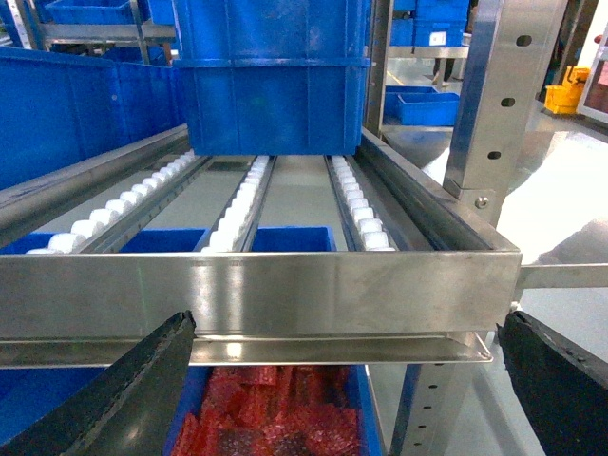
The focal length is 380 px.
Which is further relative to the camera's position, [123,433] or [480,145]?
[480,145]

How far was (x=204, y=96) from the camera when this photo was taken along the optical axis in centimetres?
68.6

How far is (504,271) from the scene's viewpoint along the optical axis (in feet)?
0.885

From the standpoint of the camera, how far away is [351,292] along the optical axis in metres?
0.274

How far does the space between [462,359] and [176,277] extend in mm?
232

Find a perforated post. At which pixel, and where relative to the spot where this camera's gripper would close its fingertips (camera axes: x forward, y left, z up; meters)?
(489,104), offset (0.237, -0.149, 0.140)

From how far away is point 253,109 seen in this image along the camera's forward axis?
0.694 meters

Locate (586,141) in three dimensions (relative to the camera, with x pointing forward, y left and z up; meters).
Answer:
(0.951, -0.685, 0.237)

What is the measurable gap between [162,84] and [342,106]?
0.492 m

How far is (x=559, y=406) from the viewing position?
0.265 ft

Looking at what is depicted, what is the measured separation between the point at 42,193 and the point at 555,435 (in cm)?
51.2

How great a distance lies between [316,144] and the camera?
2.360 feet

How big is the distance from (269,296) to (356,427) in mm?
497

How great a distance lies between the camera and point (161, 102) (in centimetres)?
91.5

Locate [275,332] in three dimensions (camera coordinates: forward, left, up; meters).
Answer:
(0.286, 0.027, -0.072)

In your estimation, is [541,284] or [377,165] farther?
[377,165]

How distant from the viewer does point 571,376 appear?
7.8 cm

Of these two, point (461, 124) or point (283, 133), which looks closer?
point (461, 124)
